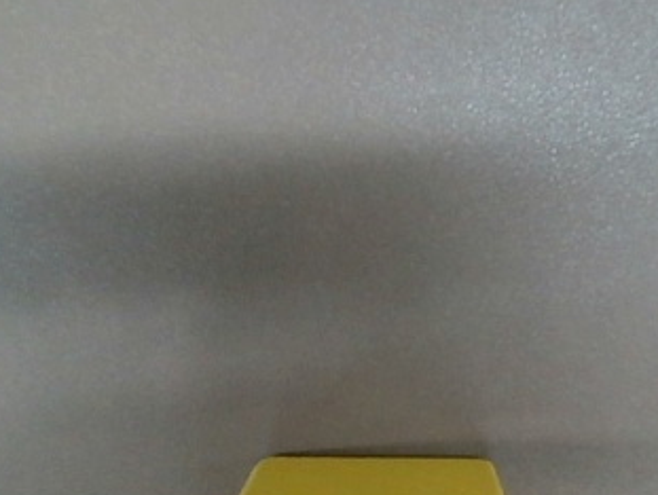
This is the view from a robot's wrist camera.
pixel x=540, y=108 depth estimate = 6.1 inches
pixel x=542, y=39 depth estimate = 6.1 inches
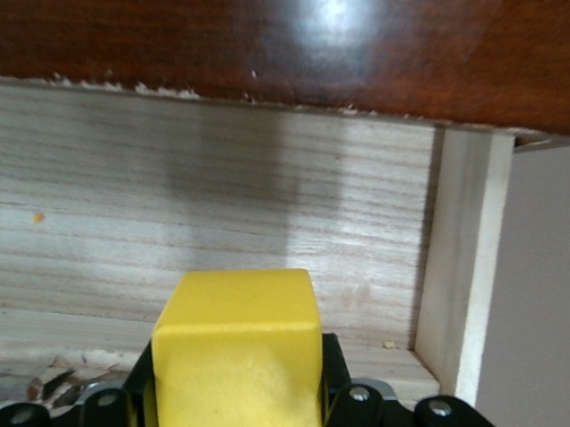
the yellow block located at x=236, y=358 depth estimate = 5.1 inches
pixel x=283, y=345 depth estimate = 5.1 inches
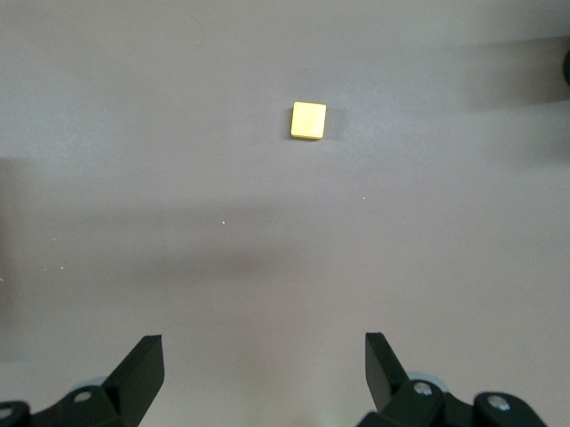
the block located at x=309, y=121 depth estimate = 20.8 inches
pixel x=103, y=138 depth estimate = 23.2 inches
